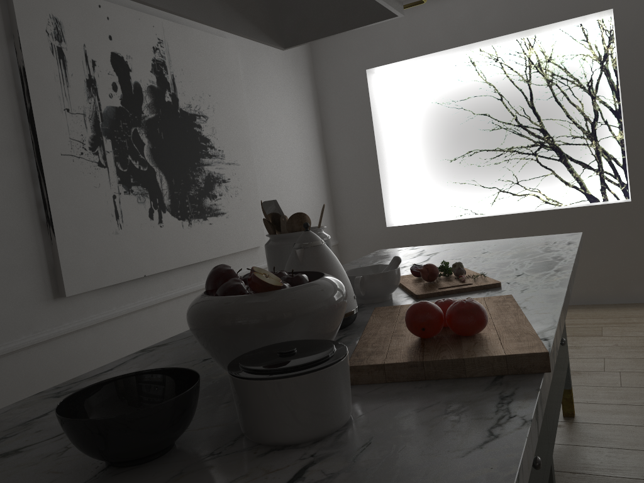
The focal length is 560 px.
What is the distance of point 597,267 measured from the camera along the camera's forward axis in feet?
12.7

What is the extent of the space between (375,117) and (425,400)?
3.95 metres

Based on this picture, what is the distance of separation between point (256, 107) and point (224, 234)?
1009 millimetres

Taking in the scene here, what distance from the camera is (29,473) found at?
69 cm

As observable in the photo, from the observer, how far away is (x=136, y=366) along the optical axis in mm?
1130

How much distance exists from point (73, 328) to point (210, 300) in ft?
5.70

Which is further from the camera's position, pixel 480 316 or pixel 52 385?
pixel 52 385

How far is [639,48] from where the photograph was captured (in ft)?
11.7

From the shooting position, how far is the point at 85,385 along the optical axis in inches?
41.0

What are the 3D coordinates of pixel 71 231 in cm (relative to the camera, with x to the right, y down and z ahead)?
(-106, -4, 235)

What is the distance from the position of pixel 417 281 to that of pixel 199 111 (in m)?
2.06

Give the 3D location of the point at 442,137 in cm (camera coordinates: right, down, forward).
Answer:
(100, -86, 462)

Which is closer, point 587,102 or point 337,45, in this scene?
point 587,102

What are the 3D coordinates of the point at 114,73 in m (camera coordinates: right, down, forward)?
(-0.98, -0.80, 2.64)

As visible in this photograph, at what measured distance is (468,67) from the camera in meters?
4.45

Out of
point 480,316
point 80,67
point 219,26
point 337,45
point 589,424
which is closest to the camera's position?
point 480,316

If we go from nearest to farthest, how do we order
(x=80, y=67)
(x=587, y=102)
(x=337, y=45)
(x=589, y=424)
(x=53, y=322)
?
1. (x=589, y=424)
2. (x=53, y=322)
3. (x=80, y=67)
4. (x=587, y=102)
5. (x=337, y=45)

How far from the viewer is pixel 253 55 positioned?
381 cm

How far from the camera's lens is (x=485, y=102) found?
443 centimetres

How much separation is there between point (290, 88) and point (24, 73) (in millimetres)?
2271

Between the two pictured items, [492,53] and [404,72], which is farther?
[404,72]

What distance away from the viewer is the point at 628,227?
374cm

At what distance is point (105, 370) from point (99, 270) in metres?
1.45
